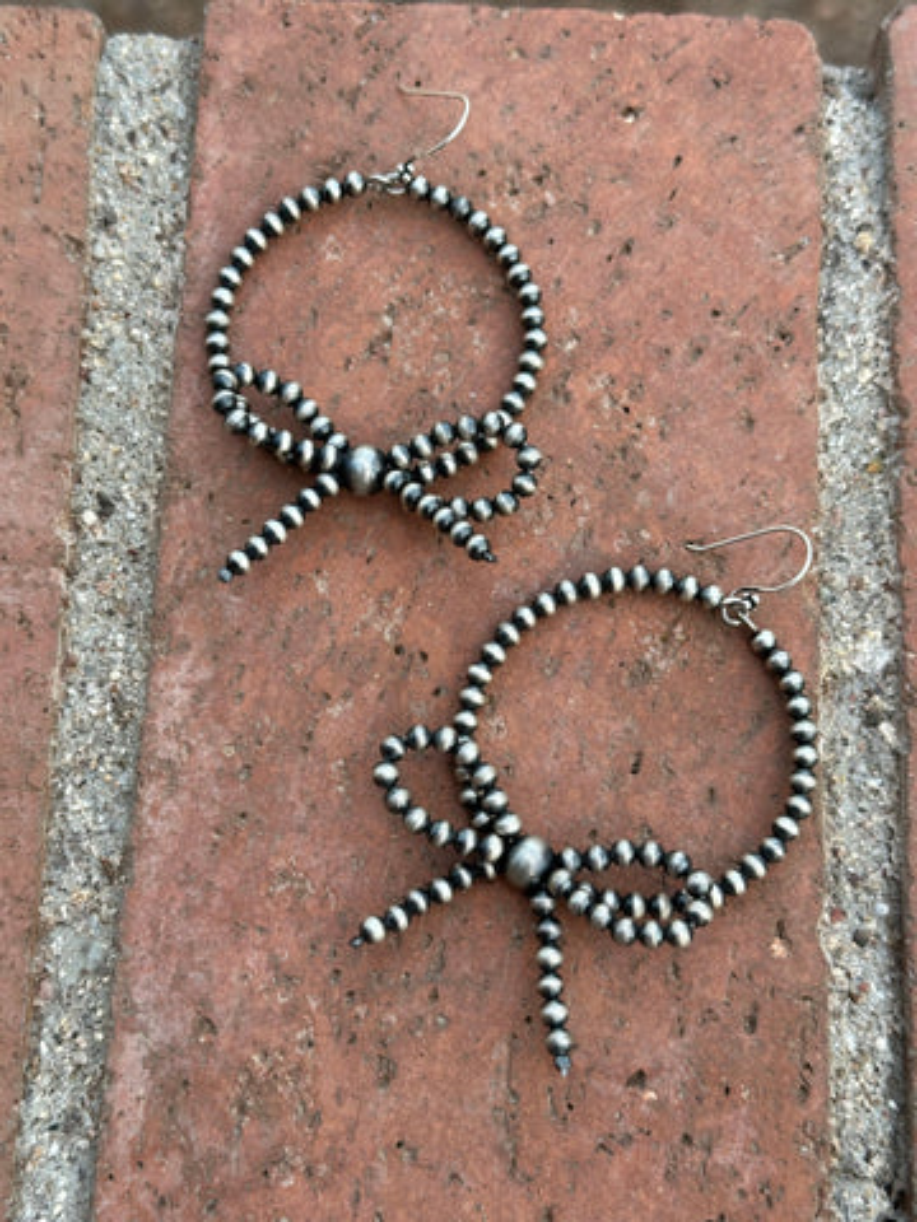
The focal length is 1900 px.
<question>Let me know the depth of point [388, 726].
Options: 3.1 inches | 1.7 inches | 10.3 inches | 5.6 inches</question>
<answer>10.3 inches</answer>
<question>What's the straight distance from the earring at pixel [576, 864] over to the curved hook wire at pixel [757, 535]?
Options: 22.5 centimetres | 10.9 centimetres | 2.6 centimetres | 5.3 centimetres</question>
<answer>5.3 centimetres</answer>
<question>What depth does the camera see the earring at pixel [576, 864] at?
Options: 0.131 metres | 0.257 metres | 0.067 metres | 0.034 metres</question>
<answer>0.257 metres</answer>
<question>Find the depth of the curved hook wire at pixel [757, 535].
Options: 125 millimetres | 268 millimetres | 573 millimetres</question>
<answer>268 millimetres</answer>
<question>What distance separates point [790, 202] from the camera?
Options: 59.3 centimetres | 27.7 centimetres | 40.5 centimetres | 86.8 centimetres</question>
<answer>27.7 centimetres</answer>
